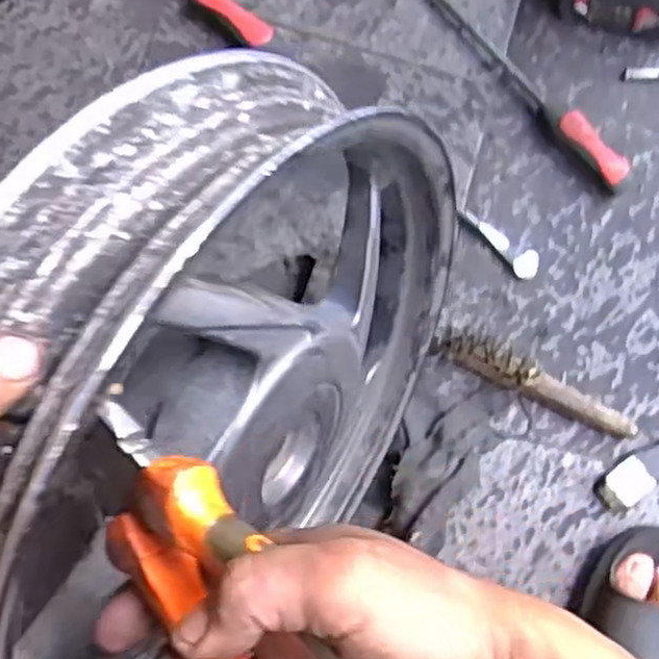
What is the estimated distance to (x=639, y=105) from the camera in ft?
2.216

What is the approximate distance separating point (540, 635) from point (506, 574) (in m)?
0.366

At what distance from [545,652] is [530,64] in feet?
1.898

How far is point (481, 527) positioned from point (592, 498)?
0.094m

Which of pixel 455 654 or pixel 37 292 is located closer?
pixel 455 654

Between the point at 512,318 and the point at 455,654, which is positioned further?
the point at 512,318

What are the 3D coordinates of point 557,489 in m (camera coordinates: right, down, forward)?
(0.186, 0.131, 0.599)

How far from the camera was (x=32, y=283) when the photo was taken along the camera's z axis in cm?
29.1

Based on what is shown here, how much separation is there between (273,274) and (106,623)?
1.302 feet

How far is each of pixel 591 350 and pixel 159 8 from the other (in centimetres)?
47.3

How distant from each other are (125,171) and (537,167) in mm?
447

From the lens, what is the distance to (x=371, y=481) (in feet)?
1.965

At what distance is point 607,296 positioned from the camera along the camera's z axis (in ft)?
2.079

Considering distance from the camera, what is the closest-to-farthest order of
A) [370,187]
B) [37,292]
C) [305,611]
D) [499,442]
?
[305,611]
[37,292]
[370,187]
[499,442]

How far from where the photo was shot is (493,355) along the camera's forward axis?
23.94 inches

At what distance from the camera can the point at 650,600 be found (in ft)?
1.773

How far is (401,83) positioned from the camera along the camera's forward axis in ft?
2.294

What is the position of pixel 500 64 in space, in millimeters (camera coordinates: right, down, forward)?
(154, -232, 690)

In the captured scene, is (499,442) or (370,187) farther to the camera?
(499,442)

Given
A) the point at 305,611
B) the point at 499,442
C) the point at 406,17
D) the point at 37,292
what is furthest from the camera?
the point at 406,17

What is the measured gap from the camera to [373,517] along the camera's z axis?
0.601 metres

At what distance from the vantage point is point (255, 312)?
0.355 m

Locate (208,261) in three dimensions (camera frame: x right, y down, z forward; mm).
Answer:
(-93, -52, 666)
